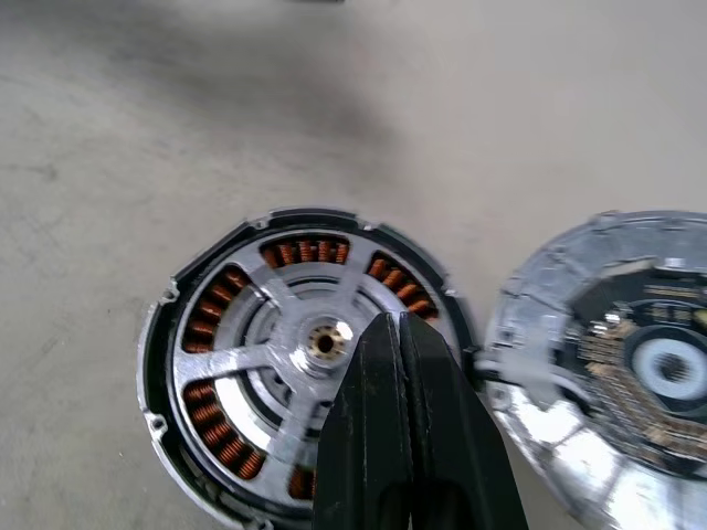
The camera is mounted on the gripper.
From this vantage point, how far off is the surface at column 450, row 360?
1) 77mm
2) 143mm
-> 1
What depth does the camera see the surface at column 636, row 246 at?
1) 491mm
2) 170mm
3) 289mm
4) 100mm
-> 4
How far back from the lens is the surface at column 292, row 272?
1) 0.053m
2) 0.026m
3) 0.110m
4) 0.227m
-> 3
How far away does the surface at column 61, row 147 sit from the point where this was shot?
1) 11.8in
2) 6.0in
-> 2
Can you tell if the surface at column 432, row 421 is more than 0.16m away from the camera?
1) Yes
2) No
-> 2
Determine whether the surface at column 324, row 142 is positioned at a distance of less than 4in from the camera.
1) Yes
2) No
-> 2
